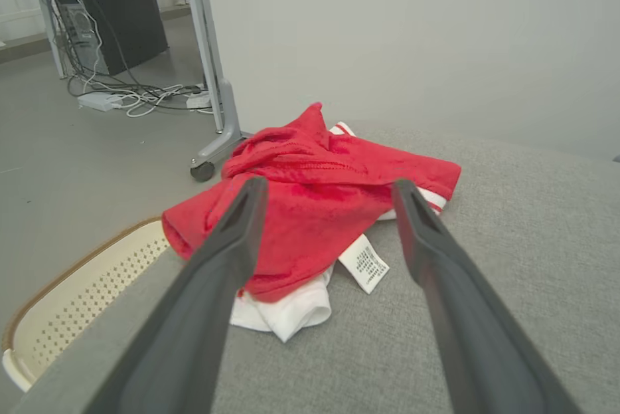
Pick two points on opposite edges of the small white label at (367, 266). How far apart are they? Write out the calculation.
Real size ≈ 3.1 cm
Edge pixels: (350, 245), (379, 281)
Apparent size = √((379 − 350)² + (281 − 245)²) = 46 px
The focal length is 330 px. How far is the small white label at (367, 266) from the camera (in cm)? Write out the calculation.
Depth = focal length × real size / apparent size = 330 × 3.1 / 46 = 22.2 cm
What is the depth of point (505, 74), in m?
0.61
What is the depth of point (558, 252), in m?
0.23
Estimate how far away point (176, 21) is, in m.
2.58
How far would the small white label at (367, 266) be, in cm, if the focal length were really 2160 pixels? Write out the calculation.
Depth = focal length × real size / apparent size = 2160 × 3.1 / 46 = 145.6 cm
